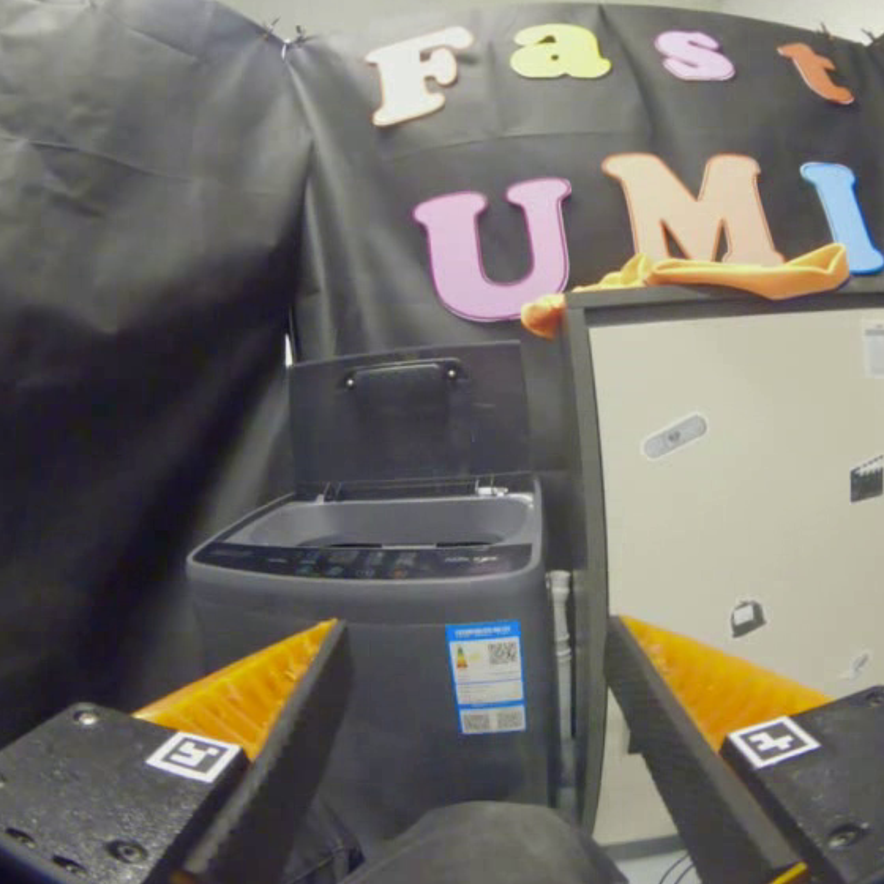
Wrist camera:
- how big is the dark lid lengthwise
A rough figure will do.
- ~33 centimeters.
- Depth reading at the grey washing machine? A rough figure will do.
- ~47 centimeters.
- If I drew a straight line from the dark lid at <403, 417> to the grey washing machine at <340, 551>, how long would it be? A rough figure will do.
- ~27 centimeters.
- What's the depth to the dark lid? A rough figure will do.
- ~69 centimeters.
